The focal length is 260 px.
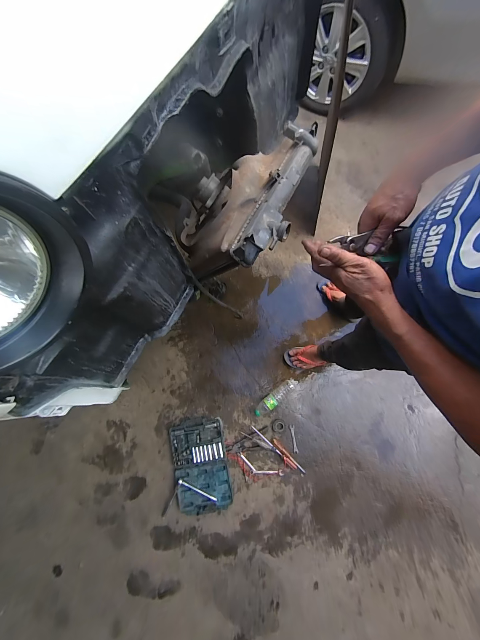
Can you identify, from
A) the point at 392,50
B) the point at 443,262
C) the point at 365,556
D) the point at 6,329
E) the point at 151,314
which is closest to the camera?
the point at 443,262

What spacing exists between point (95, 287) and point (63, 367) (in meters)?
0.172

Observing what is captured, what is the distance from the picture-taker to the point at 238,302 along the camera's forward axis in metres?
1.355

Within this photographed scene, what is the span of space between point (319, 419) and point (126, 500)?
932 millimetres

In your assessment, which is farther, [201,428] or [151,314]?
[201,428]

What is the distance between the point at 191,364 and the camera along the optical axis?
1.272 m

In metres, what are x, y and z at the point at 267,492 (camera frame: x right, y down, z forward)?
(0.120, 0.750, 1.130)

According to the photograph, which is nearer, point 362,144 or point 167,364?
point 167,364

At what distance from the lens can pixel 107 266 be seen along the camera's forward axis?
41.3cm

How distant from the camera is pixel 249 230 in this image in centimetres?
48.2

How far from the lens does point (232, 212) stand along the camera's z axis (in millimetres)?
524

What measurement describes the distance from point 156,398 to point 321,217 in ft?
4.136

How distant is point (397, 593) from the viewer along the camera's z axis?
0.996 meters

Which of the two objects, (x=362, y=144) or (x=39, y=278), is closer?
(x=39, y=278)

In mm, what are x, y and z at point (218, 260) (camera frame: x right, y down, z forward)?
(-45, -128, 552)

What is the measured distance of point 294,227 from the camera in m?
1.444

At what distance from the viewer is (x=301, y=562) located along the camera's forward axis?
1119 millimetres

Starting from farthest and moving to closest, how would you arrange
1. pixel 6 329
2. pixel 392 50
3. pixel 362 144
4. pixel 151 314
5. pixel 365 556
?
pixel 362 144
pixel 392 50
pixel 365 556
pixel 151 314
pixel 6 329

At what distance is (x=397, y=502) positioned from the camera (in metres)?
1.093

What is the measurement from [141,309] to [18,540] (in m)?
1.328

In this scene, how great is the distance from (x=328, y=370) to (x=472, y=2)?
159.0cm

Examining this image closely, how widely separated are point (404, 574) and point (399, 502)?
10.01 inches

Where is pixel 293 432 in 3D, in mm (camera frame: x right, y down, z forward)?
(249, 522, 1201)
